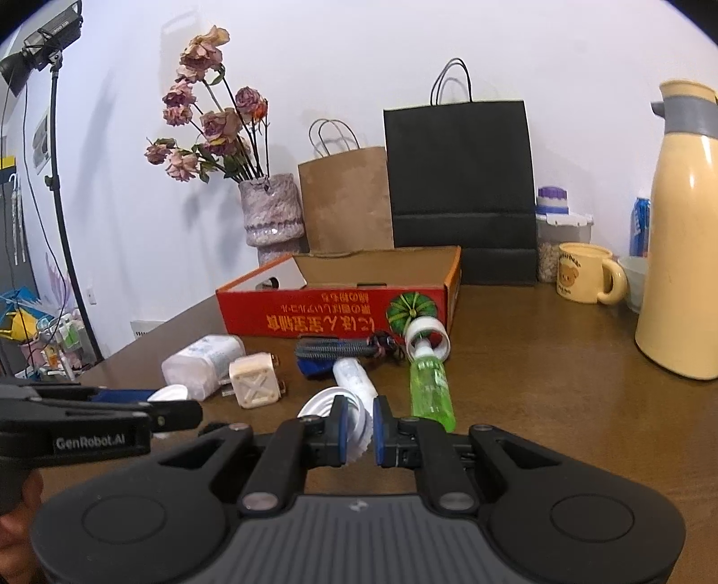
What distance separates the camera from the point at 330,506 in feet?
0.178

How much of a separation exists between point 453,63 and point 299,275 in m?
0.546

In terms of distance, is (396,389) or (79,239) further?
(79,239)

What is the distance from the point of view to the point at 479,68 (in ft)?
1.594

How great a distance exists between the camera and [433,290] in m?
0.347

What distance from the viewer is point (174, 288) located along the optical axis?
3.330ft

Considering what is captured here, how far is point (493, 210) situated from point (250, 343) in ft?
1.436

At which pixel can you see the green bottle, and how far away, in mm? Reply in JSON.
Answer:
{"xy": [428, 389], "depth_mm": 251}

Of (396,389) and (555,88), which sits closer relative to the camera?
(396,389)

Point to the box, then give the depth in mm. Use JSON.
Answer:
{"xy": [336, 310], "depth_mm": 397}

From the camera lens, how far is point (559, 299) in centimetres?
45.7

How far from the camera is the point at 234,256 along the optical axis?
0.870m

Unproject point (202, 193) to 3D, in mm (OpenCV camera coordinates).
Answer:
(-452, -373, 825)

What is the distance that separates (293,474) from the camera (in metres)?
0.066

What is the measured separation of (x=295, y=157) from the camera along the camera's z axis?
0.696m

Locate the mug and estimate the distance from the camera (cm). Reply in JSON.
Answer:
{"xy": [584, 278], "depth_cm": 41.7}

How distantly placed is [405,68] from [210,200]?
0.618m

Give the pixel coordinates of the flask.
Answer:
[686,252]

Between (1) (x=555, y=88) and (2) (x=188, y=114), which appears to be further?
(2) (x=188, y=114)

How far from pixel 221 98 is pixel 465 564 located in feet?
3.202

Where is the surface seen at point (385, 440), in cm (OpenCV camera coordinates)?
(0.7, 3.5, 9.6)
